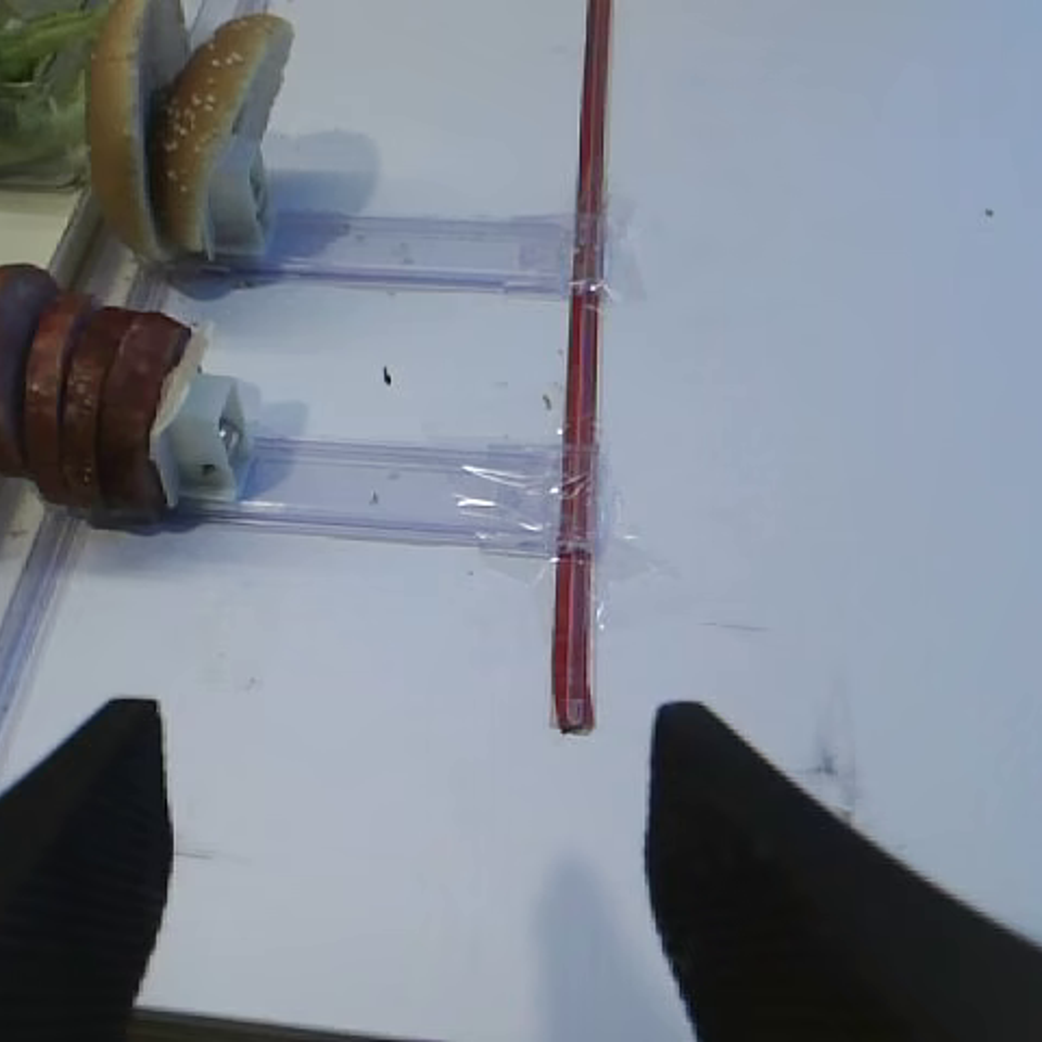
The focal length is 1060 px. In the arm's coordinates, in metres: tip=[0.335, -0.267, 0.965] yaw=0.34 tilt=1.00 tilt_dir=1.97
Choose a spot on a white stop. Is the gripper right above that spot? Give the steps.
White stop: at (205, 430)
Spot straight below the gripper: (470, 1034)
Gap right in the image ≈ -0.072 m
Gap up in the image ≈ 0.155 m
Image right, in the arm's axes = (cos(yaw), sin(yaw)) = (cos(0.34), sin(0.34)) = (0.943, 0.333)
Image up, in the arm's axes = (-sin(yaw), cos(yaw)) = (-0.333, 0.943)
Move = gap right × image right + gap up × image up = -0.072 × (0.943, 0.333) + 0.155 × (-0.333, 0.943) = (-0.120, 0.122) m
Goal = tip + move = (0.335, -0.267) + (-0.120, 0.122) = (0.215, -0.145) m
Length of the move = √((-0.120)² + 0.122²) = 0.171 m
Lined up (within 0.02 m)? 0.171 ≥ 0.02, so no
